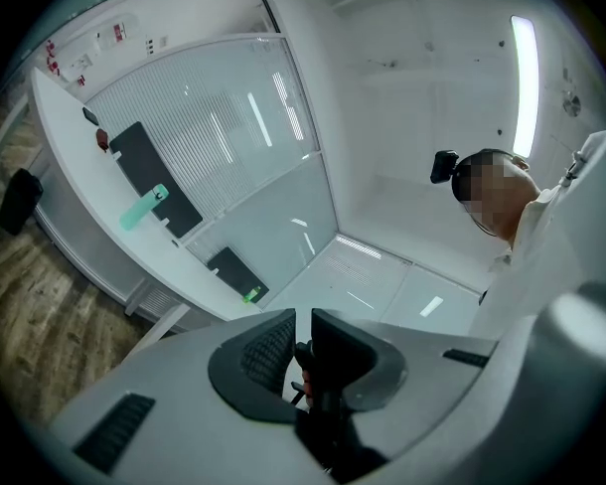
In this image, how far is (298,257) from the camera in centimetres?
191.8

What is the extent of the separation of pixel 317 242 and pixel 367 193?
3.983ft

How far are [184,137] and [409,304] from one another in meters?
2.435

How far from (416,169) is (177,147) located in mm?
2628

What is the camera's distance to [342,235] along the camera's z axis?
2286 millimetres

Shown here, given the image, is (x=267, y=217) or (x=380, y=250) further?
(x=380, y=250)

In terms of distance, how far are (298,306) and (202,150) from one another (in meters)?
1.800

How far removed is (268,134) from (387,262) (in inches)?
75.92

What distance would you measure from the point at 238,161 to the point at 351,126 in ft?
5.048

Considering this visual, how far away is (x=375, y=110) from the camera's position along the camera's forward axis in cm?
140.0

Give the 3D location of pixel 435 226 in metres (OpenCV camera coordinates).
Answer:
(1.865, -0.218, 1.691)

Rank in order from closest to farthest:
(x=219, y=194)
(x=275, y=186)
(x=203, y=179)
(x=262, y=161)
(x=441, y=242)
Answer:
1. (x=203, y=179)
2. (x=219, y=194)
3. (x=262, y=161)
4. (x=275, y=186)
5. (x=441, y=242)

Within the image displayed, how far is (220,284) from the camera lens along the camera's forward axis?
1.126 meters

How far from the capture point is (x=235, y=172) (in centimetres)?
105.8

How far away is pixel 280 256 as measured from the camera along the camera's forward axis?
5.596 feet

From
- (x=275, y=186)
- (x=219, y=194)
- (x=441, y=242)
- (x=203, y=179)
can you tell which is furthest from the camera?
(x=441, y=242)

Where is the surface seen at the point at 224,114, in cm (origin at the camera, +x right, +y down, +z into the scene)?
(-57.9, -92.4, 81.0)

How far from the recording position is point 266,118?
1.023 metres

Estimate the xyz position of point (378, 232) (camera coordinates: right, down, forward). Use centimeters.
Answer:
(109.9, -14.7, 202.4)

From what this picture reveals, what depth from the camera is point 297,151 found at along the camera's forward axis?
135.1cm

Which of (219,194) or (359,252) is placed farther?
(359,252)

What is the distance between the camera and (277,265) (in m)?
1.722

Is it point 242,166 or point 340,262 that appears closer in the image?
point 242,166
